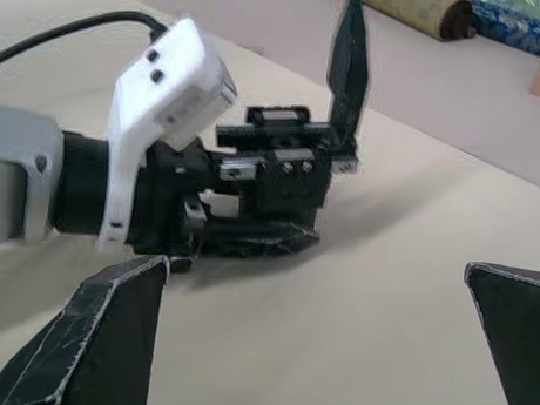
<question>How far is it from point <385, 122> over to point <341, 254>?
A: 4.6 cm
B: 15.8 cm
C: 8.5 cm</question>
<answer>B: 15.8 cm</answer>
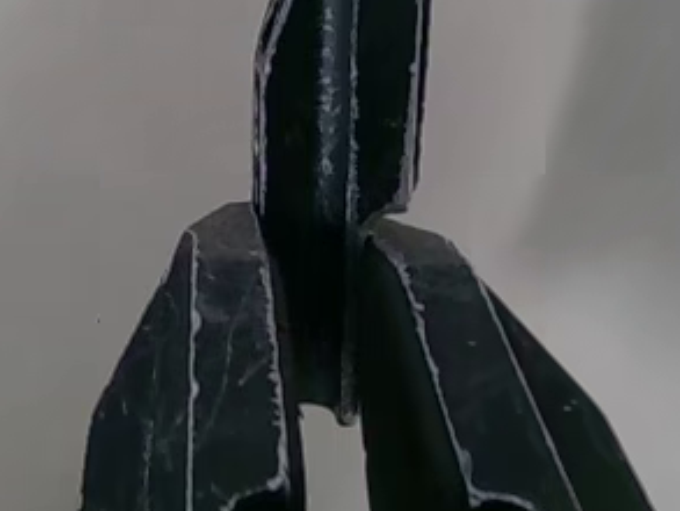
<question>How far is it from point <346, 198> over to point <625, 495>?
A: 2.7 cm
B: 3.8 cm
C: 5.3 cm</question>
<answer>B: 3.8 cm</answer>
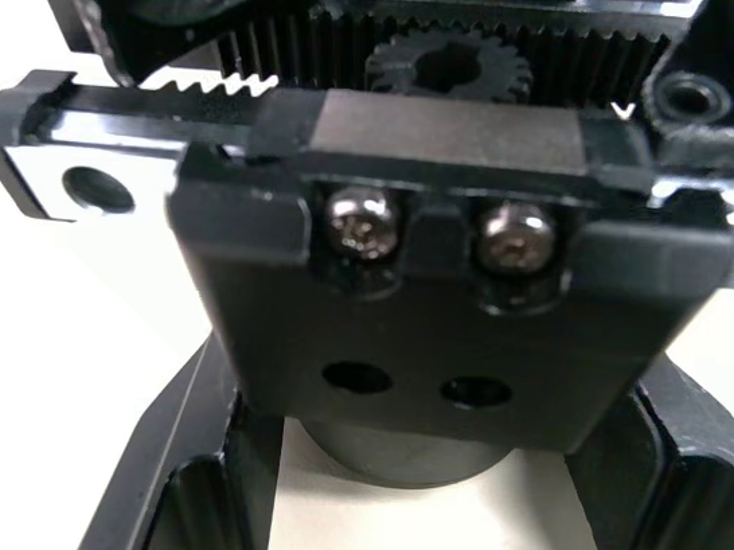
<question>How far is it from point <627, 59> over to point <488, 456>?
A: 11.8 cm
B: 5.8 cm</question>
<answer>B: 5.8 cm</answer>
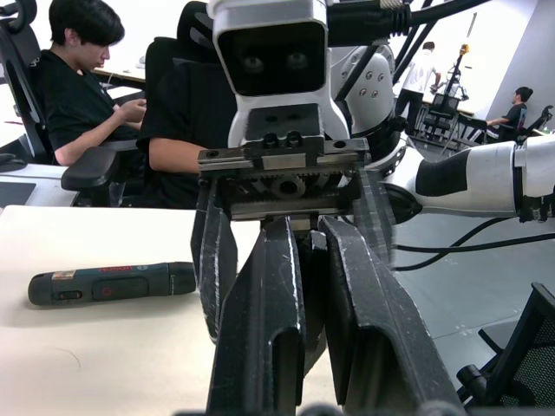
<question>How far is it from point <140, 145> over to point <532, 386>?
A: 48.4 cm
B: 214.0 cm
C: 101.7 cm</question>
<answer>C: 101.7 cm</answer>
